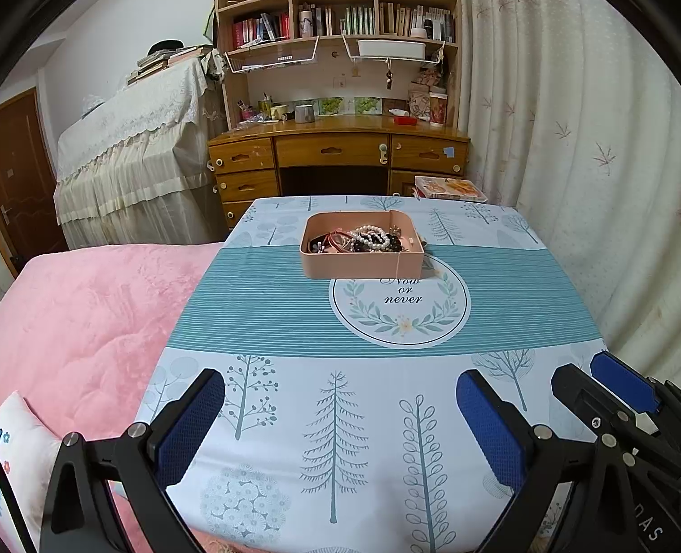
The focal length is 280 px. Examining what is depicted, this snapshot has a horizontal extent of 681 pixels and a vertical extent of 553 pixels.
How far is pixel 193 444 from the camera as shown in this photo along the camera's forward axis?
7.4 centimetres

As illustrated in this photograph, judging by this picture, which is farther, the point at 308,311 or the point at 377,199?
the point at 377,199

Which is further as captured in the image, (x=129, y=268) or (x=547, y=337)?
(x=129, y=268)

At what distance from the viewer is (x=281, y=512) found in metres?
0.173

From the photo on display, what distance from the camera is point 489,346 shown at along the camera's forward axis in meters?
0.302

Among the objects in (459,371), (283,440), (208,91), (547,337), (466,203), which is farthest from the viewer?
(208,91)

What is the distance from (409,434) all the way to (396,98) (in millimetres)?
1636

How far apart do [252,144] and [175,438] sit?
1.260m

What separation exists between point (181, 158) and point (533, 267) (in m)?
1.408

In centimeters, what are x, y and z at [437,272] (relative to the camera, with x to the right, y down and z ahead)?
(15.1, -0.8, 41.5)

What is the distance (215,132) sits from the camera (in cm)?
123.0

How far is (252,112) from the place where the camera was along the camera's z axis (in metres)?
1.321

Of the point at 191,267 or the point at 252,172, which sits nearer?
the point at 191,267

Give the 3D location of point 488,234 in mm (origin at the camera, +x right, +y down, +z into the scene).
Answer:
(300, -88, 499)

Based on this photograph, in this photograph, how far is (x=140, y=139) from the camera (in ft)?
3.412

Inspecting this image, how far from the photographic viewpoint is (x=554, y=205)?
54.3 cm

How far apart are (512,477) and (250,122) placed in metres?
1.638

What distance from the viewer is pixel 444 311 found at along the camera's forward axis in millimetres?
351

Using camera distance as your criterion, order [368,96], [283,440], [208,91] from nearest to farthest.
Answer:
[283,440] → [208,91] → [368,96]

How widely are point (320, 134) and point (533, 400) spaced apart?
1143mm

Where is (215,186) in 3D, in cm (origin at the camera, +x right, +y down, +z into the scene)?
(-63.1, -46.5, 125.2)

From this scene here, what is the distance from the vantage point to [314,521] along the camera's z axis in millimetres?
168

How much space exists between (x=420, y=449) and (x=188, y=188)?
140.0cm
